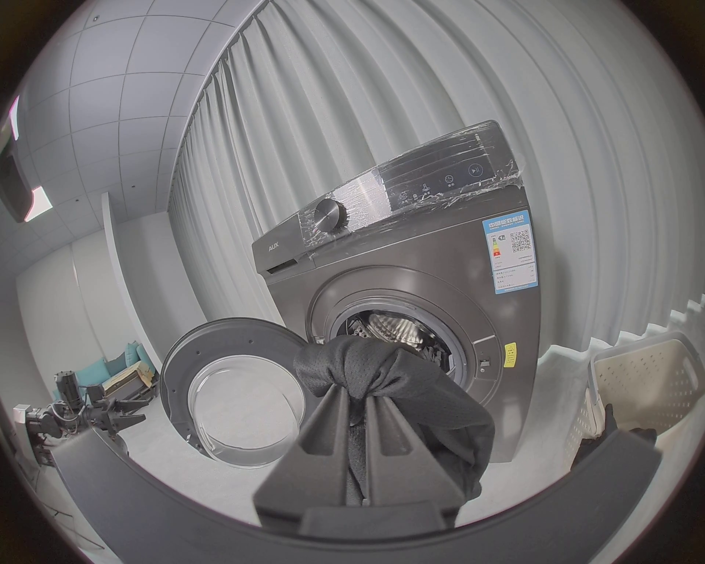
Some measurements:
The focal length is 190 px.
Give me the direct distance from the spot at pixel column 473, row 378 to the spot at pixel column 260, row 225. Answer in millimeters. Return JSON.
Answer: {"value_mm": 1401}
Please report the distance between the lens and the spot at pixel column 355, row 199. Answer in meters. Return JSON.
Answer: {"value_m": 0.303}
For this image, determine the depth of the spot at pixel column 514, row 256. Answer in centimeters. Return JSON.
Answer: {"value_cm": 21.8}
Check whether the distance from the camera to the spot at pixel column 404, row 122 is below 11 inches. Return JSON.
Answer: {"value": false}
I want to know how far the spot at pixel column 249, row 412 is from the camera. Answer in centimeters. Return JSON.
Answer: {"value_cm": 39.8}
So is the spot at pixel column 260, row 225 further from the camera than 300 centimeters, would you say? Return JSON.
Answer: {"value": false}
